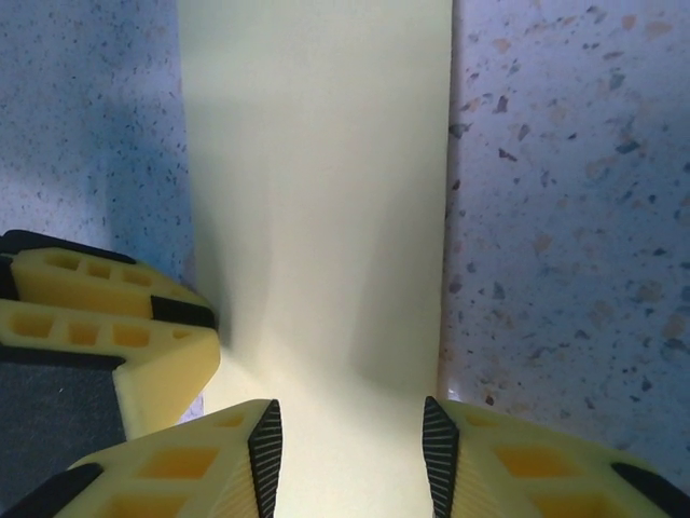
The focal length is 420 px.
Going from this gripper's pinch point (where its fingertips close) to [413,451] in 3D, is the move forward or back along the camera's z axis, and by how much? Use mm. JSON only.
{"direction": "forward", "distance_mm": 18}

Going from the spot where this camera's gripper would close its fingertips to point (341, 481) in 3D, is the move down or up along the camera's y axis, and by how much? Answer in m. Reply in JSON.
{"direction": "down", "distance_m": 0.032}

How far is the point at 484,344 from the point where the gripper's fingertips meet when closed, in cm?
3.4

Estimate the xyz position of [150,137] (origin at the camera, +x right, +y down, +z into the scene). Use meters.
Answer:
(-0.075, -0.048, 0.160)

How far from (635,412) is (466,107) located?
69 millimetres

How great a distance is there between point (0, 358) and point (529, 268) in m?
0.12

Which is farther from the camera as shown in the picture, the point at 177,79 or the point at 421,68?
the point at 177,79

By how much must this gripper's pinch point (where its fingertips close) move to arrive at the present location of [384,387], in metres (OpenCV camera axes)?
(0.009, -0.001, 0.020)

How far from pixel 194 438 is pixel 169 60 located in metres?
0.13

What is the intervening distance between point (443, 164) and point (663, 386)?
0.06m

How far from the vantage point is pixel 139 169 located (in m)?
0.17

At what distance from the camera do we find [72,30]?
0.599ft

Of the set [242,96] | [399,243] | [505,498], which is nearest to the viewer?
[505,498]

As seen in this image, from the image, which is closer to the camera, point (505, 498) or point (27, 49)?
point (505, 498)

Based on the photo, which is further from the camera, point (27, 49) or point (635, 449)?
point (27, 49)

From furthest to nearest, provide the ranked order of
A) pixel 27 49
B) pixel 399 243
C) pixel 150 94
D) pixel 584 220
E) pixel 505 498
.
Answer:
pixel 27 49, pixel 150 94, pixel 399 243, pixel 584 220, pixel 505 498

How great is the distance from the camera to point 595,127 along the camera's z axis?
0.251ft

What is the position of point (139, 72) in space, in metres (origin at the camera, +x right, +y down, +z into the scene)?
(-0.078, -0.072, 0.158)

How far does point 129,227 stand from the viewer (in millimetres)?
179

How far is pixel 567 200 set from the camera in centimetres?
8.1

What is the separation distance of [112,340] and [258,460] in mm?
61

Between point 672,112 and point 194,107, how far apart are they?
13.1 cm

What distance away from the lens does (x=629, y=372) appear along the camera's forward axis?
0.260ft

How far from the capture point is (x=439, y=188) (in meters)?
0.10

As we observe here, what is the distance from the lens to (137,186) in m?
0.17

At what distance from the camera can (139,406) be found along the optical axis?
0.359 ft

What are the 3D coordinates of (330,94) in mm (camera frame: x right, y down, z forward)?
(-4, -44, 109)
